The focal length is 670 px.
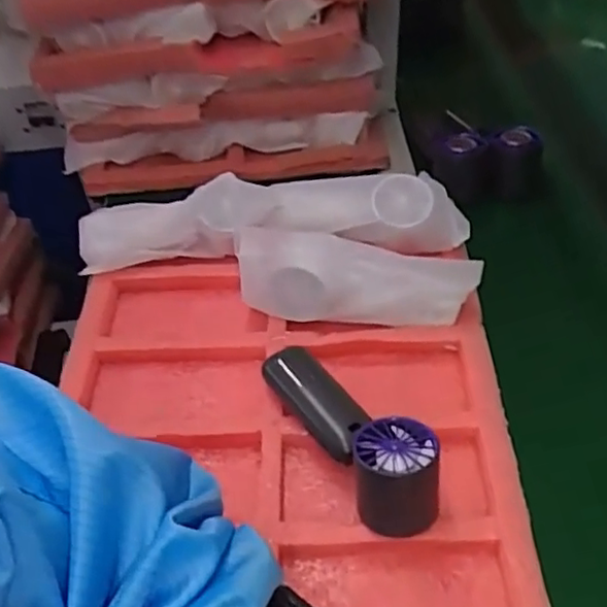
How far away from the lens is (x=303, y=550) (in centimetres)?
42.7

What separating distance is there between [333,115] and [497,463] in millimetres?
429

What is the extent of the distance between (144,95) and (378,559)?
0.491 meters

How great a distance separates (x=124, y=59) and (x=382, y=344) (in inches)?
14.30

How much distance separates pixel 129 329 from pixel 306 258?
178mm

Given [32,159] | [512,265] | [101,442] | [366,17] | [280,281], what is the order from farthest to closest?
[32,159] → [512,265] → [366,17] → [280,281] → [101,442]

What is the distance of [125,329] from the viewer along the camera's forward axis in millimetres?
591

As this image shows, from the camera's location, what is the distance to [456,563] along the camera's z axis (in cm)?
42.1

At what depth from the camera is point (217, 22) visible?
656 mm

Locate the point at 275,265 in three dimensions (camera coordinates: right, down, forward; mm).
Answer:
(-22, -30, 526)

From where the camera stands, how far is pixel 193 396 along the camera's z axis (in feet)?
1.754

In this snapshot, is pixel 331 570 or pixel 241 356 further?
pixel 241 356

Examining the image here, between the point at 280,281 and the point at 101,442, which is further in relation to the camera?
the point at 280,281

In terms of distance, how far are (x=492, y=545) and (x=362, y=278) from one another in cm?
21.5

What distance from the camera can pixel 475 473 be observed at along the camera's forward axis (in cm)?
46.2

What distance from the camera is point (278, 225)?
576mm

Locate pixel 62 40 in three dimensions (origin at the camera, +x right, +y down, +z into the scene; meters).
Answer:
(-0.232, -0.253, 0.646)

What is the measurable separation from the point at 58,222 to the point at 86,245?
384 mm

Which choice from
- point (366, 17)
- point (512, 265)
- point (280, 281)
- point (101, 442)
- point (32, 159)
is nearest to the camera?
point (101, 442)

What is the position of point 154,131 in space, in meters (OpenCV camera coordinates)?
(-0.159, -0.183, 0.714)

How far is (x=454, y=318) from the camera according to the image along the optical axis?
1.756 ft

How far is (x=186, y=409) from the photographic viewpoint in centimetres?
52.6

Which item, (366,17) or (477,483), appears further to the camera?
(366,17)
